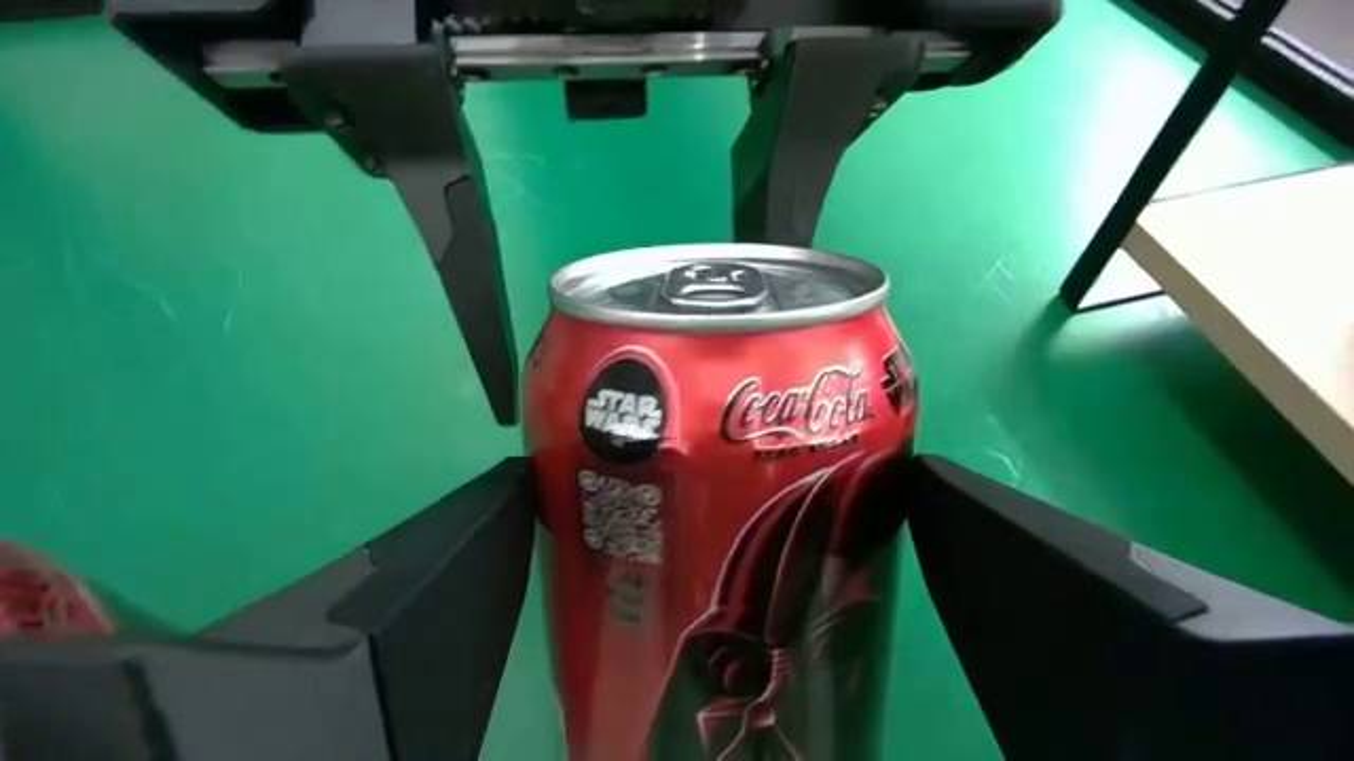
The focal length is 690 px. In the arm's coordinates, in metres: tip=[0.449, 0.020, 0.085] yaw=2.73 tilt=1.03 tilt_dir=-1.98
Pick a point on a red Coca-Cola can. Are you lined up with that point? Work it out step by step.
Red Coca-Cola can: pixel (720, 487)
Where the gripper would land, going straight down: (739, 493)
Offset right in the image ≈ -0.005 m
Offset up in the image ≈ -0.012 m
Image right, in the arm's axes = (cos(yaw), sin(yaw)) = (cos(2.73), sin(2.73)) = (-0.916, 0.400)
Image up, in the arm's axes = (-sin(yaw), cos(yaw)) = (-0.400, -0.916)
Move = offset right × image right + offset up × image up = -0.005 × (-0.916, 0.400) + (-0.012) × (-0.400, -0.916) = (0.009, 0.009) m
New position = tip + move = (0.449, 0.020) + (0.009, 0.009) = (0.458, 0.029) m
Length of the move = √(0.009² + 0.009²) = 0.013 m
Lined up (within 0.02 m)? 0.013 < 0.02, so yes
